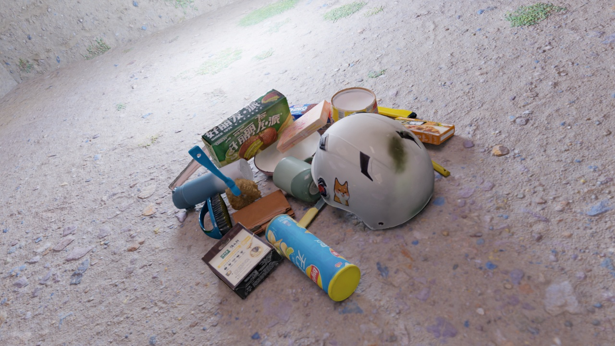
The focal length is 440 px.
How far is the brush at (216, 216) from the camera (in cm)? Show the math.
Edge pixels: (217, 194), (217, 239)
Actual span across the line of sight ≈ 10.7 cm
Apparent span = 239 − 194 = 45 px
Distance from the camera = focal length × actual span / apparent span = 440 × 10.7 / 45 = 104.6 cm
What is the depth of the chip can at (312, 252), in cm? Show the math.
Edge pixels: (271, 219), (354, 292)
Actual span across the line of sight ≈ 20.8 cm
Apparent span = √((354 − 271)² + (292 − 219)²) = 111 px
Distance from the camera = focal length × actual span / apparent span = 440 × 20.8 / 111 = 82.5 cm
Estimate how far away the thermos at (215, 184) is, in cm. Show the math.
Edge pixels: (172, 202), (250, 166)
Actual span across the line of sight ≈ 21.7 cm
Apparent span = √((250 − 172)² + (202 − 166)²) = 86 px
Distance from the camera = focal length × actual span / apparent span = 440 × 21.7 / 86 = 111.0 cm
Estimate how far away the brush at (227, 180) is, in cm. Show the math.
Edge pixels: (197, 145), (252, 201)
Actual span across the line of sight ≈ 17.8 cm
Apparent span = √((252 − 197)² + (201 − 145)²) = 78 px
Distance from the camera = focal length × actual span / apparent span = 440 × 17.8 / 78 = 100.4 cm
